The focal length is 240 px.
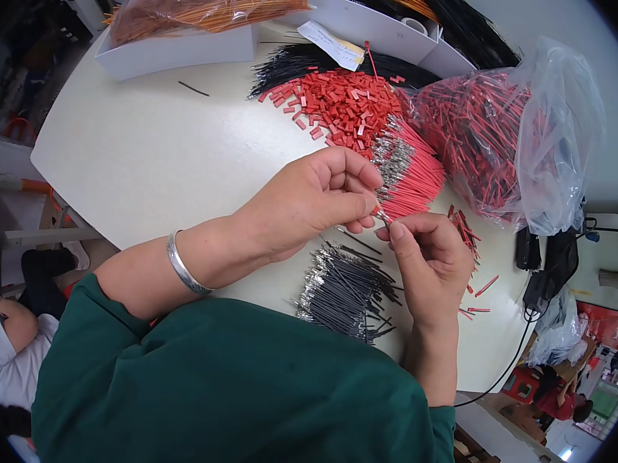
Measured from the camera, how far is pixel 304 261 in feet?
0.885

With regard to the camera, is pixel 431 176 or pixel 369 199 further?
pixel 431 176

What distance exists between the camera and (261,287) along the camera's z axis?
26.3 cm

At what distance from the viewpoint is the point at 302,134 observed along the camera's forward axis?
26.2 centimetres

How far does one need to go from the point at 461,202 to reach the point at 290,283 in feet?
0.877

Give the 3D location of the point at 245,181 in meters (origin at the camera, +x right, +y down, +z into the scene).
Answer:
(-0.072, -0.056, 0.257)

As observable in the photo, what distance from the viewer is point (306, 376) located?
0.169 meters

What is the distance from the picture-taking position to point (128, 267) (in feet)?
0.591

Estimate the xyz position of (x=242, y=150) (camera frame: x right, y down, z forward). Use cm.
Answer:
(-7.6, -9.3, 25.2)

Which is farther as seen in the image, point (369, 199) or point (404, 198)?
point (404, 198)

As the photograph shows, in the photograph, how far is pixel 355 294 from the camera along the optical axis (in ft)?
0.832

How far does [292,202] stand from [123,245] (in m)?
0.231

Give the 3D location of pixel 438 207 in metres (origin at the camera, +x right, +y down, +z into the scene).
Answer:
(0.175, -0.032, 0.287)

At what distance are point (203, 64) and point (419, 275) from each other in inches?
13.89

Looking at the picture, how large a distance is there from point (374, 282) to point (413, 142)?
177 mm

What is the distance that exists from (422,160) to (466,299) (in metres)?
0.233

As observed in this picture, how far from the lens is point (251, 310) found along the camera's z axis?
21.0 cm

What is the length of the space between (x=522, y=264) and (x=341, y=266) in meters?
0.384

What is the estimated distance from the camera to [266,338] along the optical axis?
18.3cm

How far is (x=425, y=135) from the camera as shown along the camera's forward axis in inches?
10.23

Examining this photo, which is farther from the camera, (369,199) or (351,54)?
(351,54)
